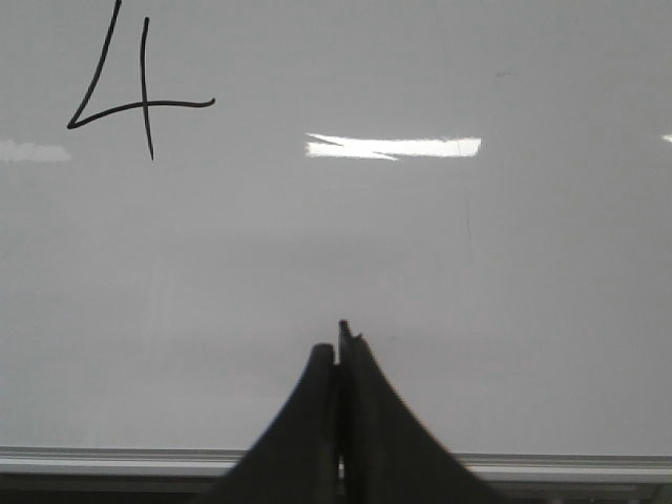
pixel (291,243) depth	33.9 cm
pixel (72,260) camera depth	34.6 cm
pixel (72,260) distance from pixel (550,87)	32.6 cm
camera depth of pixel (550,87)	32.2 cm
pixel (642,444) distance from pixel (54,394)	39.6 cm
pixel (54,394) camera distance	35.6 cm
